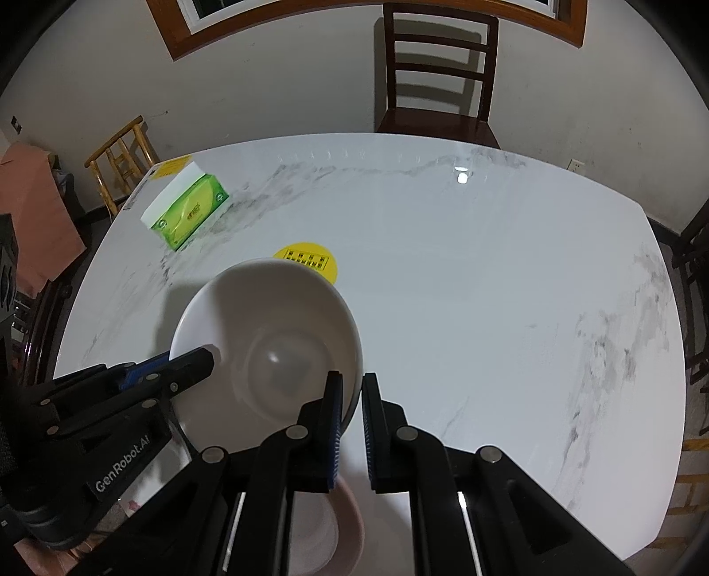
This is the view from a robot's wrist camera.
Question: The chair at column 439, row 80 or the spot at pixel column 436, row 201, farther from camera?
Answer: the chair at column 439, row 80

Question: Estimate the true distance between the chair at column 439, row 80 and the spot at pixel column 448, row 309.
Answer: about 93 cm

Question: Tell me the distance from the viewpoint to the spot at pixel column 492, row 138.
Answer: about 64 cm

Question: Camera-to-spot at pixel column 144, row 232 range?
Answer: about 43 cm

Question: Tell which is farther away: the spot at pixel column 448, row 309 or the spot at pixel column 163, row 209.
Answer: the spot at pixel column 163, row 209

Question: Of the spot at pixel column 385, row 265 and the spot at pixel column 186, row 352, which sits deeper in the scene?
Answer: the spot at pixel column 385, row 265

Question: how far between the spot at pixel column 385, row 265 and the spot at pixel column 492, row 138
Answer: about 70 cm

